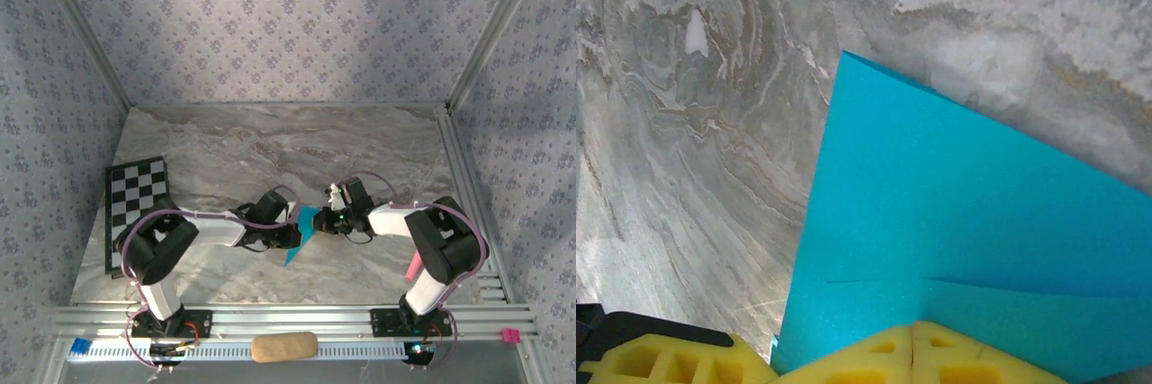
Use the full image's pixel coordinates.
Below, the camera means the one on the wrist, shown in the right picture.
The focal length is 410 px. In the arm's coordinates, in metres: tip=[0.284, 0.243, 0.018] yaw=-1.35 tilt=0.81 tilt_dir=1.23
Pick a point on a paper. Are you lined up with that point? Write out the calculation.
Paper: pixel (990, 233)
Going straight down, the gripper lands at: (922, 339)
Offset right in the picture ≈ 0.019 m
Offset up in the picture ≈ 0.027 m
Picture right, in the arm's axes = (cos(yaw), sin(yaw)) = (cos(-1.35), sin(-1.35)) = (0.219, -0.976)
Picture up, in the arm's axes = (-sin(yaw), cos(yaw)) = (0.976, 0.219)
Move = offset right · picture right + offset up · picture up = 0.019 · (0.219, -0.976) + 0.027 · (0.976, 0.219) = (0.031, -0.013) m
Target = tip + move = (0.284, 0.243) + (0.031, -0.013) = (0.315, 0.230) m
Length of the move = √(0.031² + (-0.013)²) = 0.034 m
Lined up (within 0.02 m)? 0.034 ≥ 0.02, so no
